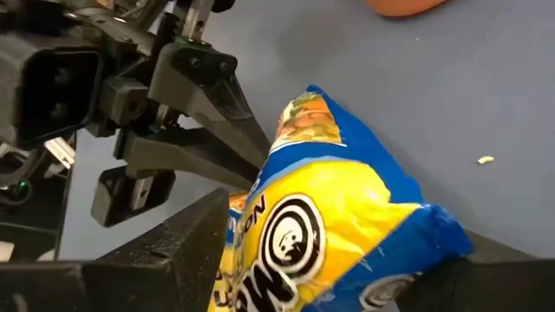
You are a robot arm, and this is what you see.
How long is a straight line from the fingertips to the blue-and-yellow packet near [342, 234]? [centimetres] Approximately 4.1 cm.
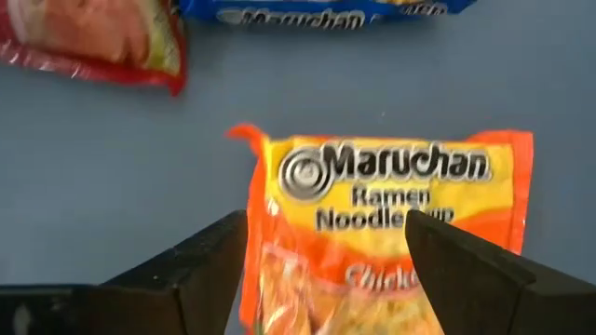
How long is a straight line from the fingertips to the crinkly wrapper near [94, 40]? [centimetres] Approximately 11.4 cm.
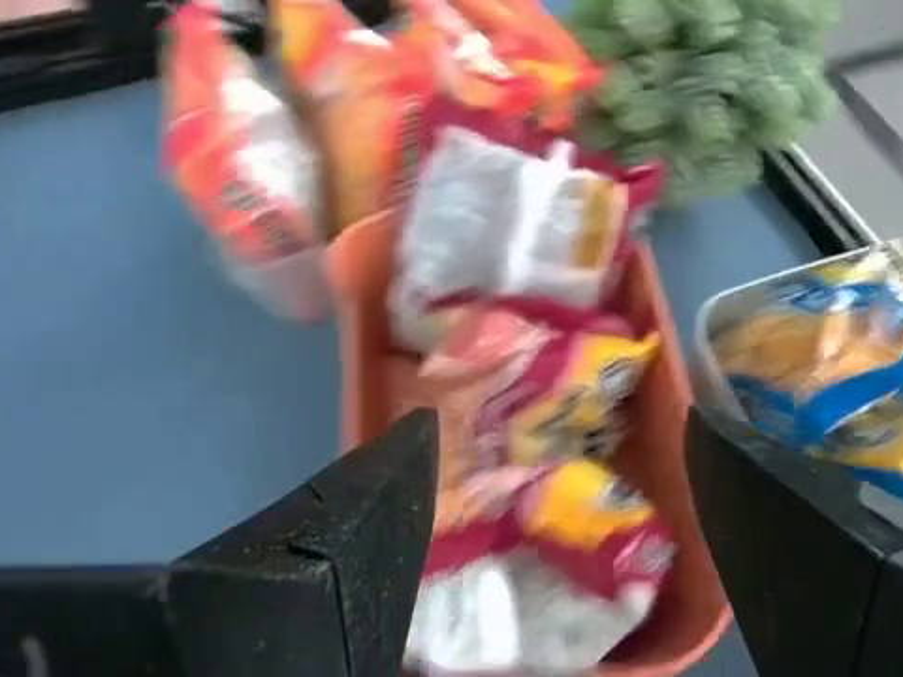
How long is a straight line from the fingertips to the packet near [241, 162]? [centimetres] Approximately 22.7 cm.
